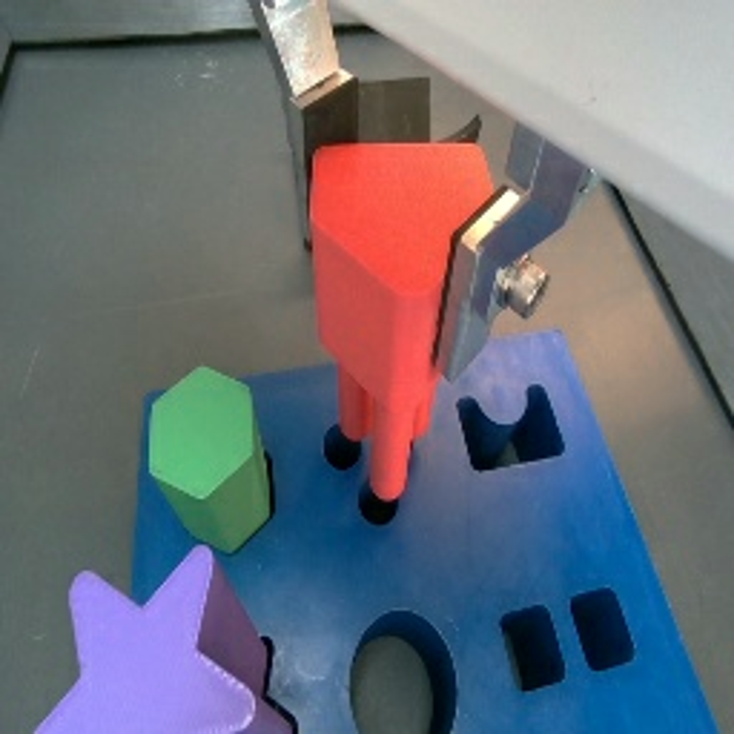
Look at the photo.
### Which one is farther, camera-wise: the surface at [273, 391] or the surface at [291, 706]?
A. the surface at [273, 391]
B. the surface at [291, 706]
A. the surface at [273, 391]

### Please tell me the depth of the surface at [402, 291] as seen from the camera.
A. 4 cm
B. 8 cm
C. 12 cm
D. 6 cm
C. 12 cm

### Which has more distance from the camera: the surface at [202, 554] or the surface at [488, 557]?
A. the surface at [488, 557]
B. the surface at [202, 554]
A. the surface at [488, 557]

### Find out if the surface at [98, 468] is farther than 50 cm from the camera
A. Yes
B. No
B. No

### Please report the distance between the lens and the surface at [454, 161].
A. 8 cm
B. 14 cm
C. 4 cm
B. 14 cm

